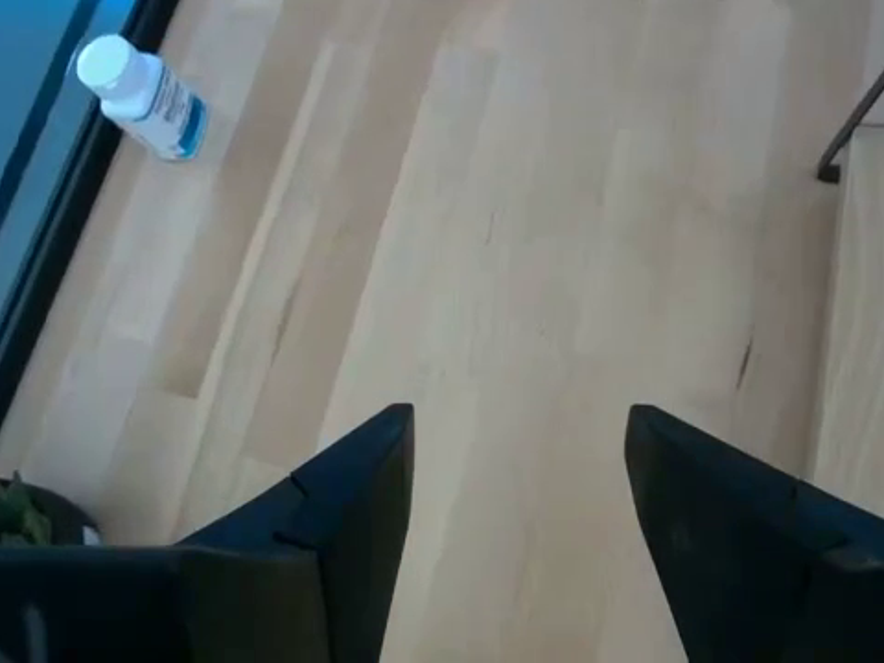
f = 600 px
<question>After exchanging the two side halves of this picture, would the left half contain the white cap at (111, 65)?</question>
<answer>no</answer>
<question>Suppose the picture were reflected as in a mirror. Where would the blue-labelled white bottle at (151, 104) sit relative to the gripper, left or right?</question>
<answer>right</answer>
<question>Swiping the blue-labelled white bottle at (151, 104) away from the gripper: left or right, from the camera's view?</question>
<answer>left</answer>
